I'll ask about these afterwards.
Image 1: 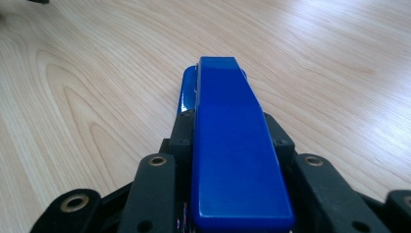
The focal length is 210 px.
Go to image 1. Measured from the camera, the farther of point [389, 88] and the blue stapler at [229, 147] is point [389, 88].
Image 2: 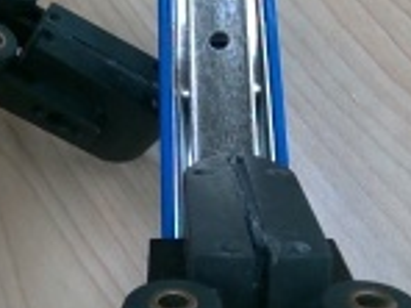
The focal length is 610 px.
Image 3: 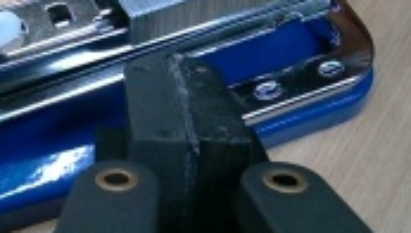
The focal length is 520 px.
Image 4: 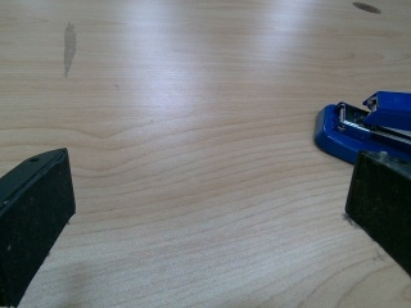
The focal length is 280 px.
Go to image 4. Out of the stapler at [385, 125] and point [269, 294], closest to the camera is point [269, 294].
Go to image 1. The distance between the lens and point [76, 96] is 0.171 m.
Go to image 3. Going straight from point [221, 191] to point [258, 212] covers 0.010 m.
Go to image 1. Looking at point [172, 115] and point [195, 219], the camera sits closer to point [195, 219].
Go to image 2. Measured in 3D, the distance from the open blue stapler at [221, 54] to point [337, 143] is 0.067 m.
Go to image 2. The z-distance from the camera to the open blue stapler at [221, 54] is 0.110 m.
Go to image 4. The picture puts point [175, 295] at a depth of 0.110 m.
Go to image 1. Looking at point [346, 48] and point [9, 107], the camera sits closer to point [9, 107].
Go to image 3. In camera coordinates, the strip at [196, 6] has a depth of 0.109 m.
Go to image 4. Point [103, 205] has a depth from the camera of 0.129 m.
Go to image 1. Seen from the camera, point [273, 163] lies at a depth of 0.068 m.
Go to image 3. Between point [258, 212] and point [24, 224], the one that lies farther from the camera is point [24, 224].
